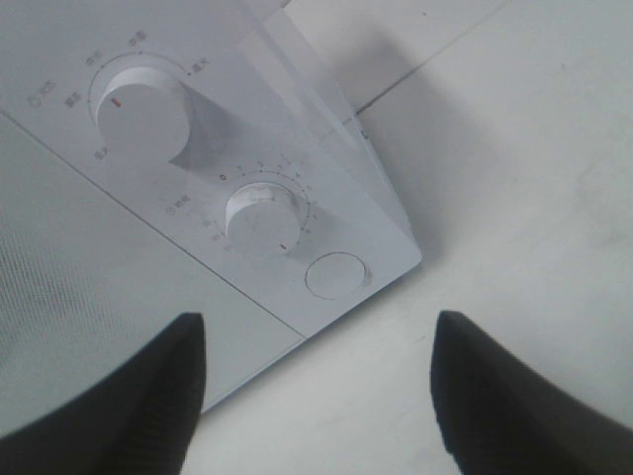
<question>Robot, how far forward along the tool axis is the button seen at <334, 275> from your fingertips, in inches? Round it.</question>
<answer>6</answer>
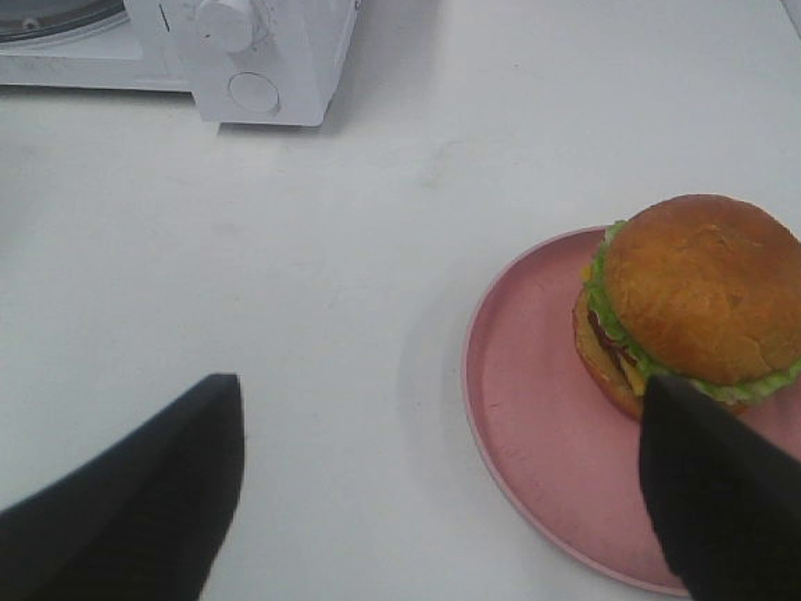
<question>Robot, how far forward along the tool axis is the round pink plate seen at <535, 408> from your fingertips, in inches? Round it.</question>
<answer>8</answer>
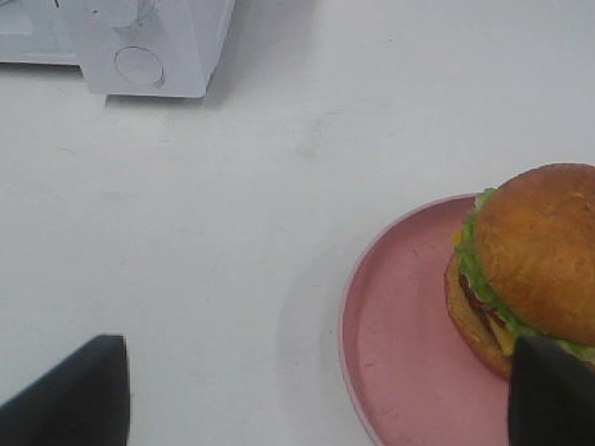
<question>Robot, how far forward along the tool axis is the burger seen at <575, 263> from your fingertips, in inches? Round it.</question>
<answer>7</answer>
